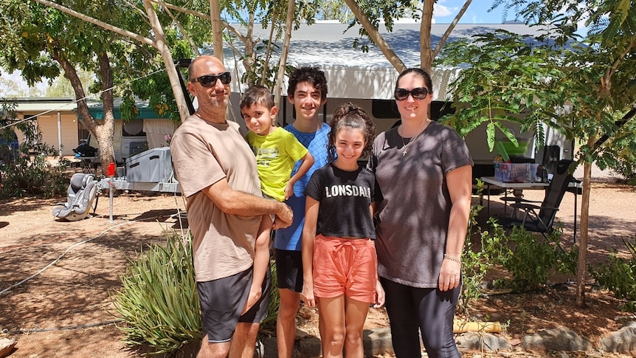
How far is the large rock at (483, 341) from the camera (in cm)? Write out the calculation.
Opposite edges: (455, 341), (509, 342)
Real size ≈ 36.2 cm
Size in pixels = √((509 - 455)² + (342 - 341)²) = 54 px
Focal length ≈ 510 px
Depth = focal length · real size / size in pixels = 510 · 36.2 / 54 = 341.9 cm
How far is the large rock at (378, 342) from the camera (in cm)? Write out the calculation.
Opposite edges: (363, 342), (391, 342)
Real size ≈ 18.9 cm
Size in pixels = 391 - 363 = 28 px
Depth = focal length · real size / size in pixels = 510 · 18.9 / 28 = 344.2 cm
